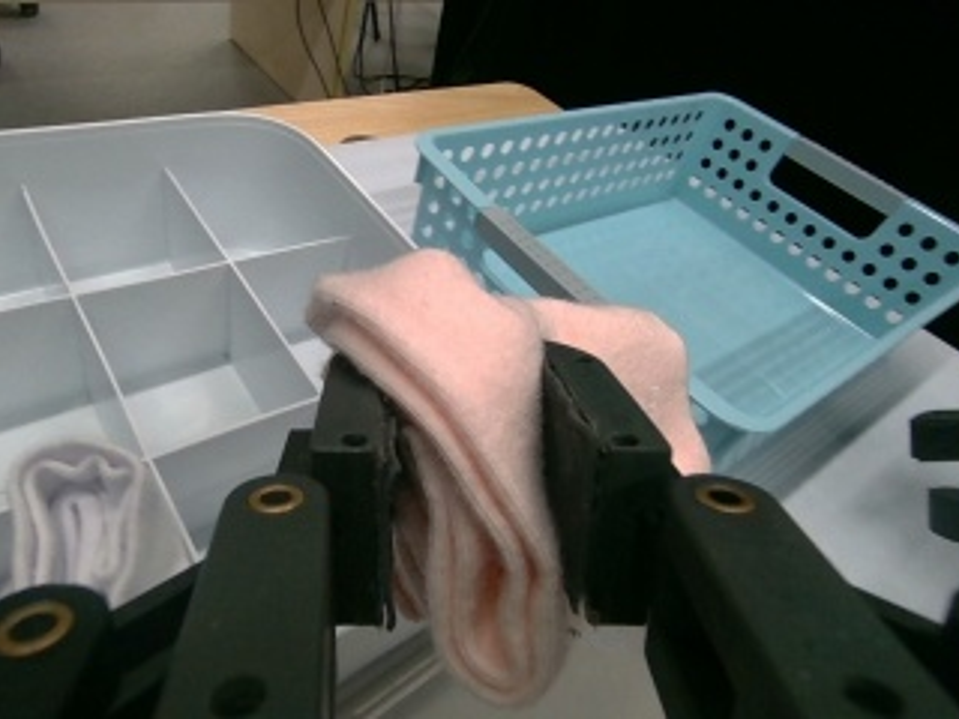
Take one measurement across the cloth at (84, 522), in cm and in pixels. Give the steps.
Real span ≈ 2.9 cm
Edges: (13, 517), (139, 527)
Span in pixels = √((139 − 13)² + (527 − 517)²) = 126 px
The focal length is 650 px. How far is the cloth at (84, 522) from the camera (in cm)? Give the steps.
Distance from the camera = focal length × real span ÷ span in pixels = 650 × 2.9 ÷ 126 = 15.0 cm
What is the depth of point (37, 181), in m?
0.278
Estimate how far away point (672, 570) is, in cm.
6.8
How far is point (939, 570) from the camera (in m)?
0.305
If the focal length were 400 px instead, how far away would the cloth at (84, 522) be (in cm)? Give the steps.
Distance from the camera = focal length × real span ÷ span in pixels = 400 × 2.9 ÷ 126 = 9.2 cm
